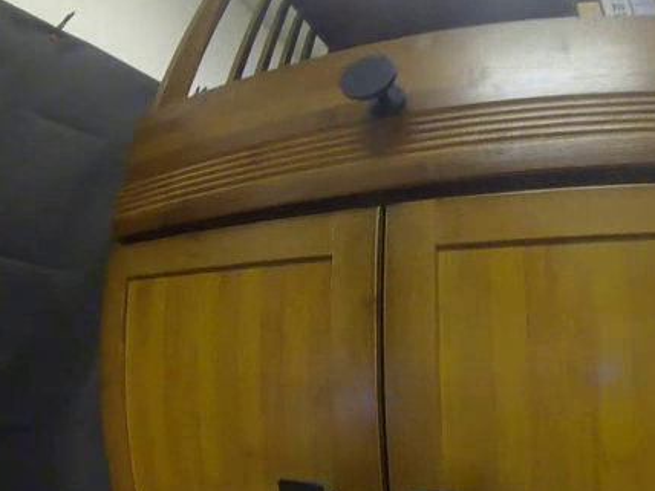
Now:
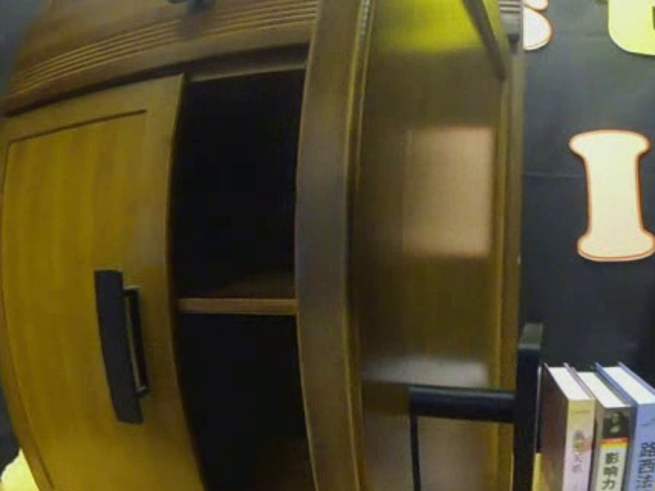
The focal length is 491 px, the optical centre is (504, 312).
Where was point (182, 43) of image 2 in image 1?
[370, 162]
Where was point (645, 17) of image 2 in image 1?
out of view
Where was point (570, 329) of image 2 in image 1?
out of view
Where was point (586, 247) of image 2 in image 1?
out of view
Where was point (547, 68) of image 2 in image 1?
out of view
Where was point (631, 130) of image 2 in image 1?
out of view
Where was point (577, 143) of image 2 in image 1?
out of view
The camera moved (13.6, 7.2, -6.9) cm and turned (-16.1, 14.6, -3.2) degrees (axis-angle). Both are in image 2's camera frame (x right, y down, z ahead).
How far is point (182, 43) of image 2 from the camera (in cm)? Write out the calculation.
In image 1: (370, 162)
Lens distortion: too large to triangulate
Depth by eye ≈ 30.6 cm
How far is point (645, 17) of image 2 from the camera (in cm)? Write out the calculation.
In image 1: out of view, so can't triangulate
Depth by eye ≈ 109.3 cm
